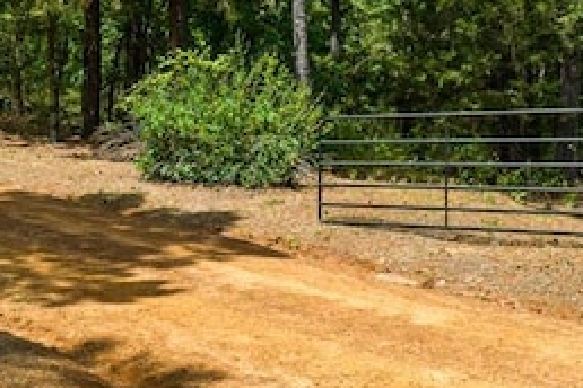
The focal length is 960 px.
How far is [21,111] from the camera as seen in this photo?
3282cm

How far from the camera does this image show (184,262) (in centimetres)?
997

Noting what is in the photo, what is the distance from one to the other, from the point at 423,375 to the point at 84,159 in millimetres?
13587

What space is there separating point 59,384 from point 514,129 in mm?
16845

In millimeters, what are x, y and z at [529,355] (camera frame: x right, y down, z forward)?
(1622, 1097, 6971)

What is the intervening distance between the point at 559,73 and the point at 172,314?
51.7ft

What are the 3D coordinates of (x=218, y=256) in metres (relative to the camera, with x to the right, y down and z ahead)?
(-0.81, 0.67, 10.50)

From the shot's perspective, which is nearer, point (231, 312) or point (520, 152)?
point (231, 312)

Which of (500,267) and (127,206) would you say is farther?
(127,206)

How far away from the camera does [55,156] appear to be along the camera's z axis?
19.1 m

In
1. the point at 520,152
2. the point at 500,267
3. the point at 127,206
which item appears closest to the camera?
the point at 500,267

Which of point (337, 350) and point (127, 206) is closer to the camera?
point (337, 350)

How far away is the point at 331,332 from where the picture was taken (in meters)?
7.39

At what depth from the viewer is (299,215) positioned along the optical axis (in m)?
13.0

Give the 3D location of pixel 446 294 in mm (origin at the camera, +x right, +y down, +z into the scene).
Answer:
(1429, 926, 9348)

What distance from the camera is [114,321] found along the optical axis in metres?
7.61

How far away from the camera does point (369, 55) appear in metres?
22.4

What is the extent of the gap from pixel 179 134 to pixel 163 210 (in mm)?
2424

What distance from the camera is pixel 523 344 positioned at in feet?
23.9

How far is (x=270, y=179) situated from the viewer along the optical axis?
15.2 metres

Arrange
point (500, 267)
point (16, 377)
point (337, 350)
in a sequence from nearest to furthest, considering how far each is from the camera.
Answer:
point (16, 377)
point (337, 350)
point (500, 267)

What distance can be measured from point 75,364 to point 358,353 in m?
1.94

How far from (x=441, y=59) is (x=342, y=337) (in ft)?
44.8
